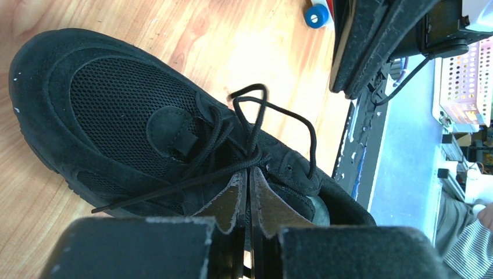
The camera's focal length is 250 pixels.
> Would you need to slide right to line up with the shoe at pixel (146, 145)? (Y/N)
N.
